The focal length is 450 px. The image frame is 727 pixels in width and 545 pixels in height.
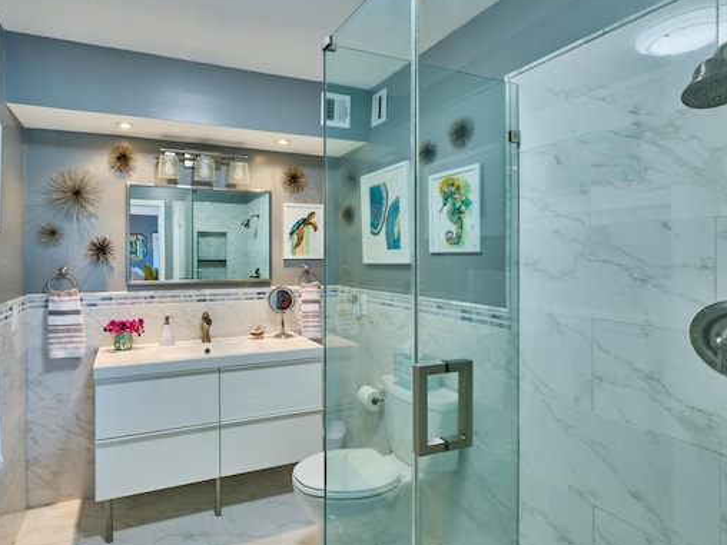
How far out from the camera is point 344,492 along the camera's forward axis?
5.54 feet

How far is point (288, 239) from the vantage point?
303 centimetres

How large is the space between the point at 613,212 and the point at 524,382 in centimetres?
63

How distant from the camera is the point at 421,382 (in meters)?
1.32

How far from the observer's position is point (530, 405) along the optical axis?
154 centimetres

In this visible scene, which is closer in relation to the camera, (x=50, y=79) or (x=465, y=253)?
(x=465, y=253)

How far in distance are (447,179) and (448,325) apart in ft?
1.53

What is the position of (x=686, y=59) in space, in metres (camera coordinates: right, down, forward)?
(0.73, -0.49, 1.05)

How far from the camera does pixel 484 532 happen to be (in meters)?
1.58

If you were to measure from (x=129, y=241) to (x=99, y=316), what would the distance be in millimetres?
464

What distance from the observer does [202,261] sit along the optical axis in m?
2.77

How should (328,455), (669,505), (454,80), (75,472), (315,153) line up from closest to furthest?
1. (669,505)
2. (454,80)
3. (328,455)
4. (75,472)
5. (315,153)

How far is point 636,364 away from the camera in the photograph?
122cm

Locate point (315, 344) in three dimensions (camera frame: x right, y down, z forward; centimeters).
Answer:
(-30, 44, 278)

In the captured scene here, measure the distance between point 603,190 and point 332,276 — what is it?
0.96m

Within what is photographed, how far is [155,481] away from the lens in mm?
2240

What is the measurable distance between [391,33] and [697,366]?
1.26 m

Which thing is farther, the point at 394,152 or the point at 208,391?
the point at 208,391

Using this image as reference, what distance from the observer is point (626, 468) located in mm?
1256

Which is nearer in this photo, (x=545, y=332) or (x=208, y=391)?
(x=545, y=332)

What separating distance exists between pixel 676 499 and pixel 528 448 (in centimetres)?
45

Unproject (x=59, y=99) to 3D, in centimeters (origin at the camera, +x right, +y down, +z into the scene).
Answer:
(-148, -84, 208)

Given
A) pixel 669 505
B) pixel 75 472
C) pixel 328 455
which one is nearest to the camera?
pixel 669 505
